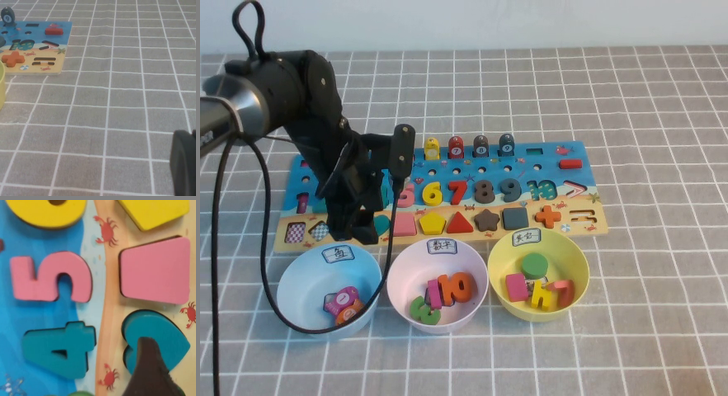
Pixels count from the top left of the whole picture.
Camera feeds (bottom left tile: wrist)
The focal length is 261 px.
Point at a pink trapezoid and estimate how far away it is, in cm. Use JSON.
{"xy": [154, 269], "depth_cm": 12.7}
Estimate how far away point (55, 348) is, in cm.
13.4
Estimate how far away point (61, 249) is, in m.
0.131
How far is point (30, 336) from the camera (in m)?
0.133
